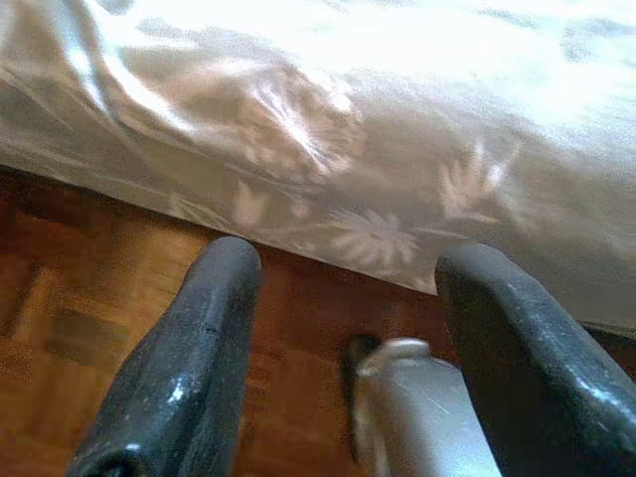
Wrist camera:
> camera to point 156,67 distance pls
[centimetres]
27.6 cm.
> Say how far the hanging floral bedspread at 397,148 is from point 156,67. [centimetres]
17.5 cm.
> depth from camera for point 489,314
[centimetres]
7.5 cm.
> Depth to point 384,176, please. [centimetres]
27.5 cm.
> Measure how far point 351,165 and point 489,314 are from each other. [centimetres]
21.1 cm.
> distance from camera to point 591,78? [centimetres]
25.4 cm.
> I want to know how far the hanging floral bedspread at 397,148 is from the camera. [centimetres]
26.5 cm.
